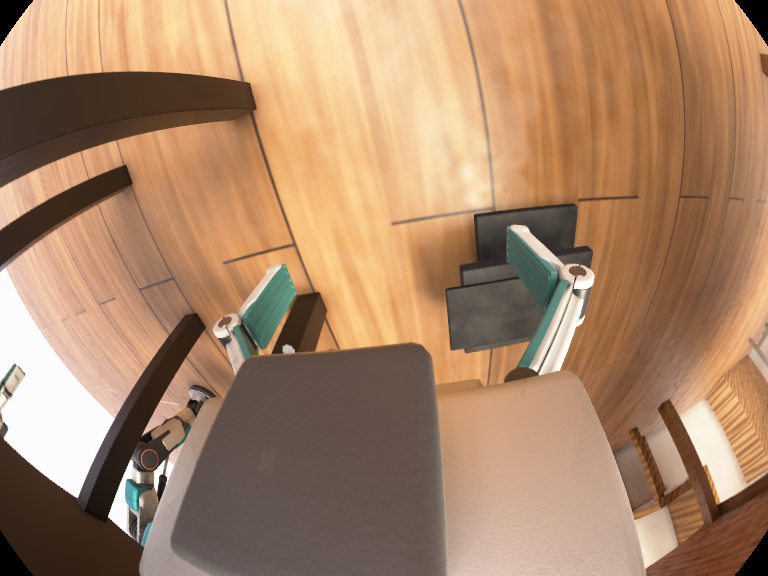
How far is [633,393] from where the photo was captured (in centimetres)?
63.0

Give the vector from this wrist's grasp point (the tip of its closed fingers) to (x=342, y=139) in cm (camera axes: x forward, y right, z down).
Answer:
(12.1, -5.7, -16.0)

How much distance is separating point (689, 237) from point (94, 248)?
4.375ft

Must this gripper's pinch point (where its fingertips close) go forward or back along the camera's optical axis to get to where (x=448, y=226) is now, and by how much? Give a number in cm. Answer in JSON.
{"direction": "forward", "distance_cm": 18.0}

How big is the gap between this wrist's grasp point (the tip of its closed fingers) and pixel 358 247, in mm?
210

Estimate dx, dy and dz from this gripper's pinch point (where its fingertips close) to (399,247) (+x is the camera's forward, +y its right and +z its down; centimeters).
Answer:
(20.1, 1.4, -3.8)

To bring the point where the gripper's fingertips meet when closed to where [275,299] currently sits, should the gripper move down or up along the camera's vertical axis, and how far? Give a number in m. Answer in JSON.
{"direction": "down", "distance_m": 0.025}

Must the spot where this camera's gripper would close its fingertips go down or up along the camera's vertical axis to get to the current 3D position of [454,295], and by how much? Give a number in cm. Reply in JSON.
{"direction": "down", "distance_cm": 2.6}

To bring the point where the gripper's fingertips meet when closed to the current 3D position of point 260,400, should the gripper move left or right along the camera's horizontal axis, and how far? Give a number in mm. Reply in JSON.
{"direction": "left", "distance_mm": 24}

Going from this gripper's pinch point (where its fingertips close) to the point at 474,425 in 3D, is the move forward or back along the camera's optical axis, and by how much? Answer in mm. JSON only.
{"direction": "back", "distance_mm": 128}

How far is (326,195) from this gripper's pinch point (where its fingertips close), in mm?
207

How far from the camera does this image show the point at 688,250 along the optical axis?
0.330 m

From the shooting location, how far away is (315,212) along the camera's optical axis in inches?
13.64

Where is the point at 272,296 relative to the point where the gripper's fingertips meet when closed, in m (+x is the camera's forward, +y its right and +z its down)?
(-0.016, -0.074, 0.023)

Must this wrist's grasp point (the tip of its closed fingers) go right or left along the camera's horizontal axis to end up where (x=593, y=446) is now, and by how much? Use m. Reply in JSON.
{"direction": "right", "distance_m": 0.030}

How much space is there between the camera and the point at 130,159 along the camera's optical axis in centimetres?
28.1

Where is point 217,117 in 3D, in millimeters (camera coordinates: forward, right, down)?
(220, -183, -187)

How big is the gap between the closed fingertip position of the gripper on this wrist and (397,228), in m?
0.195

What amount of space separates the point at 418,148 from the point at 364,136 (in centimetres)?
6.6

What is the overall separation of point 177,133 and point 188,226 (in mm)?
151
